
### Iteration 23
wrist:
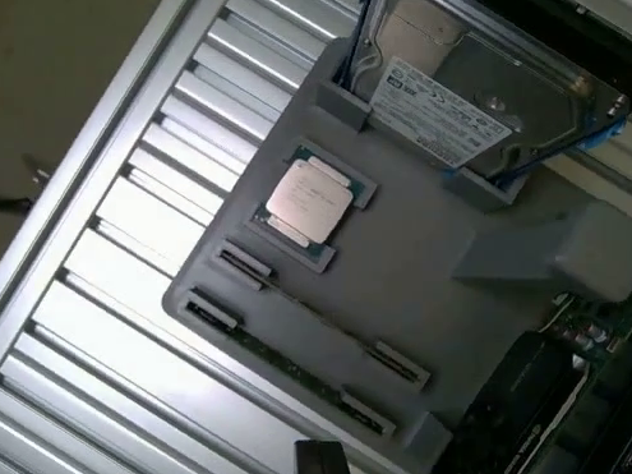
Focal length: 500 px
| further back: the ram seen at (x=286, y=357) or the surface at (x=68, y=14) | surface at (x=68, y=14) |
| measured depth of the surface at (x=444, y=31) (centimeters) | 19.2 |

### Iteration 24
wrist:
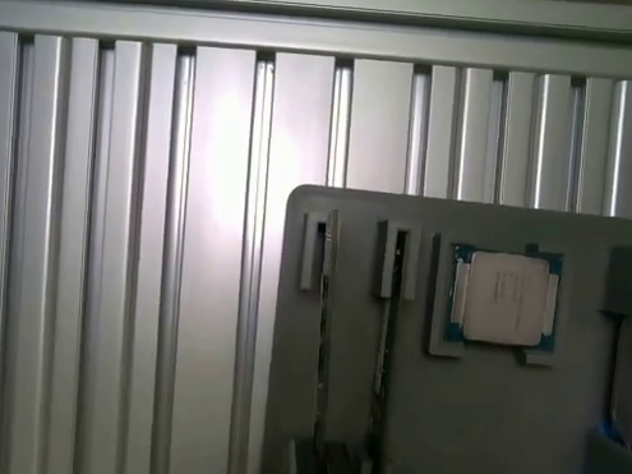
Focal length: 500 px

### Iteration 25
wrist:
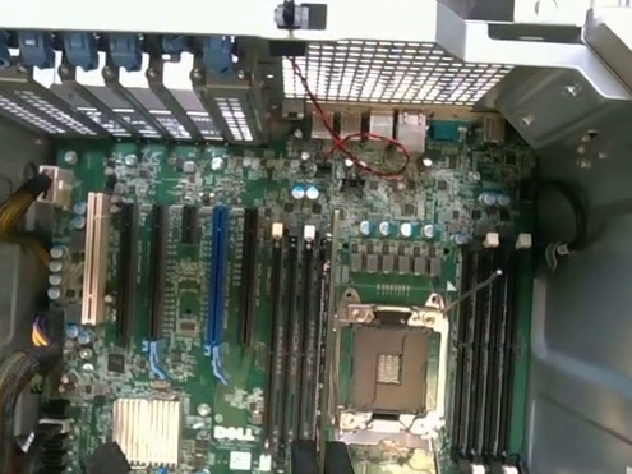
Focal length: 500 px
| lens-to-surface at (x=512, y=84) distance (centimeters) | 26.5 |
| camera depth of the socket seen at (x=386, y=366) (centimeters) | 33.3 |
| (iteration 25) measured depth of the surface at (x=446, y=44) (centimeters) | 19.7 |

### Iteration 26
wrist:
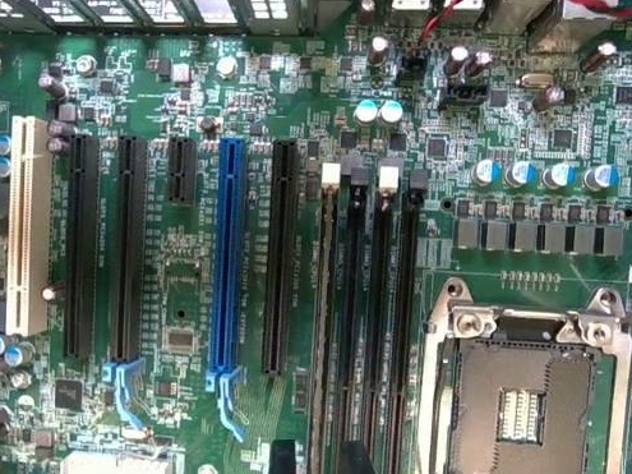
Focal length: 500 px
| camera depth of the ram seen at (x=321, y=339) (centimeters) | 19.6 |
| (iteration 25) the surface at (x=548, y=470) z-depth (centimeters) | 30.3 |

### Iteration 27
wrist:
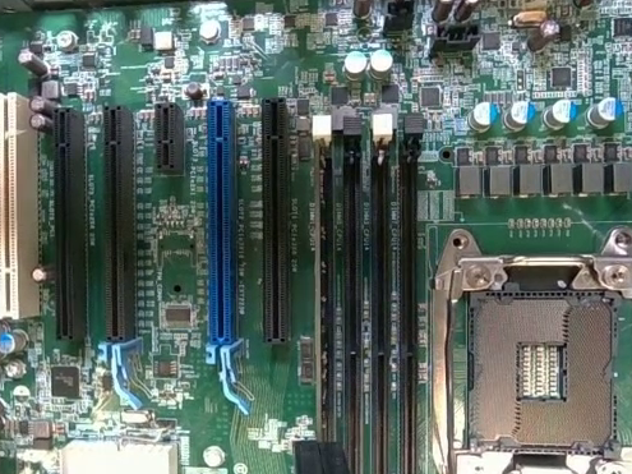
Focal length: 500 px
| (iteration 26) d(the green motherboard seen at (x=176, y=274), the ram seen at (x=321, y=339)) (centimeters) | 6.4 |

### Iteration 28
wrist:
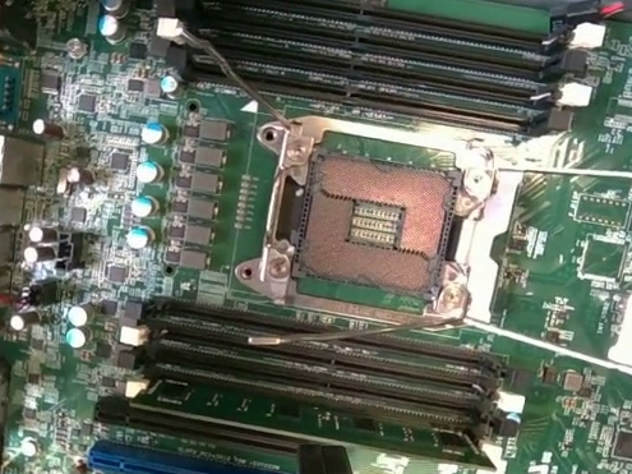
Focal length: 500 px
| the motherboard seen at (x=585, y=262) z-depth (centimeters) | 20.9 |
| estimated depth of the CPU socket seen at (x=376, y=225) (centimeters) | 20.5 |
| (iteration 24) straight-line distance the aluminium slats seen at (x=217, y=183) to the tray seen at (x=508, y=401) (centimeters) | 18.2 |
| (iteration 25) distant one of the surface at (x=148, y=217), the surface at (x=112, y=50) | surface at (x=148, y=217) |
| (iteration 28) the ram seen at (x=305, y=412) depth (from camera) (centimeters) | 19.7 |
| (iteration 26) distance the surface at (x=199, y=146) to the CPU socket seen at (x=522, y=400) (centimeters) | 16.1 |
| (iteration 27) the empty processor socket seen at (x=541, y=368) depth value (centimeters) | 18.5 |
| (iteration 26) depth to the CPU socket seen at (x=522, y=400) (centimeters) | 19.5 |
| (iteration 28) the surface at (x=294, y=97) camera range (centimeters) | 20.2 |
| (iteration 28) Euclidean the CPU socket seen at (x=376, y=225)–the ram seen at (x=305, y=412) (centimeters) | 8.0 |
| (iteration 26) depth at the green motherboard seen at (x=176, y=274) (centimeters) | 20.1 |
